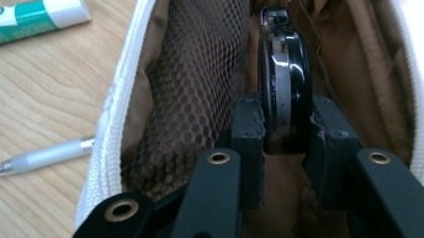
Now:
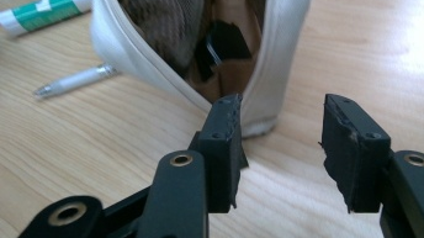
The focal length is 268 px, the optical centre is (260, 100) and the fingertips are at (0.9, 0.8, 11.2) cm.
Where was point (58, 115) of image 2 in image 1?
[18, 212]
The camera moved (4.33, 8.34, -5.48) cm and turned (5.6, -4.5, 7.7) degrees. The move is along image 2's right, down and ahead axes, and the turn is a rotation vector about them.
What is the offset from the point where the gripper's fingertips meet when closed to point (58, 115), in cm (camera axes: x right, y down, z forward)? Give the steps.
In image 1: (18, 212)
Lens distortion: small
Without the rotation = (18, 212) rotated by (-5.6, 4.5, -7.7) degrees = (61, 266)
Shift in y = 266 − 115 = 151 px
Pixels from centre = 266 − 100 = 166 px
Depth = (focal length × move down − pixels from centre × move ahead) ÷ shift = (268 × 8.34 − 166 × (-5.48)) ÷ 151 = (2235.12 − (-909.68)) ÷ 151 = 3144.8 ÷ 151 = 20.8 cm
Right of the camera = (x − centre x) × depth ÷ focal length = (58 − 260) × 20.8 ÷ 268 = -15.7 cm
Down from the camera = (y − centre y) × depth ÷ focal length = (115 − 100) × 20.8 ÷ 268 = 1.2 cm
Offset = (right, down, depth) − fingertips = (-15.7, 1.2, 20.8) − (0.9, 0.8, 11.2) = (-16.6, 0.4, 9.6) cm
Between the fingers? no
